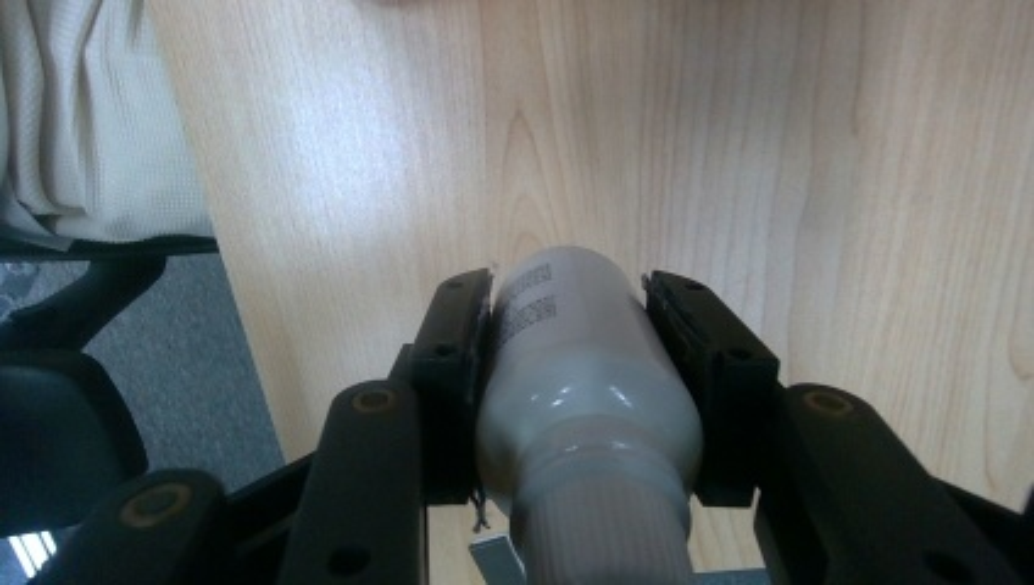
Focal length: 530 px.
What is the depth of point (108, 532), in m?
0.05
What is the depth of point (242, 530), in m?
0.06
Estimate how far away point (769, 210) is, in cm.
21.4
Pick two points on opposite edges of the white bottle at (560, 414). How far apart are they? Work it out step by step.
Physical size ≈ 3.0 cm
Edges: (479, 414), (696, 414)
Apparent size = 696 − 479 = 217 px
